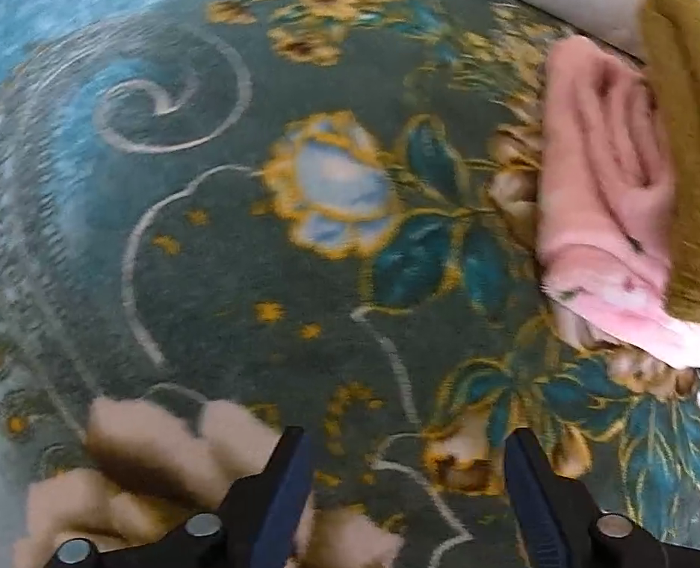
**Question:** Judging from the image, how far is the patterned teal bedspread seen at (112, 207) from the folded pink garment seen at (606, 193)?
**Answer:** The distance is about 25 cm.

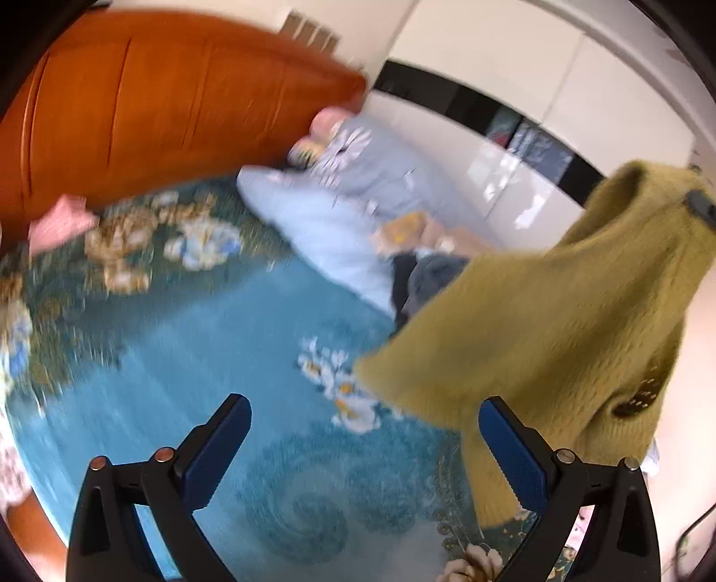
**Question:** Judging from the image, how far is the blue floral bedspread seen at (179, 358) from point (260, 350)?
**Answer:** The distance is about 14 cm.

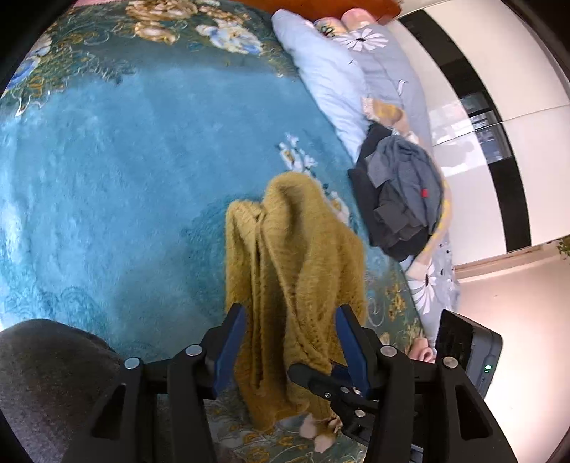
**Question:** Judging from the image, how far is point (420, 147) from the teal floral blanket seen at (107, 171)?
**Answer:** The distance is about 63 cm.

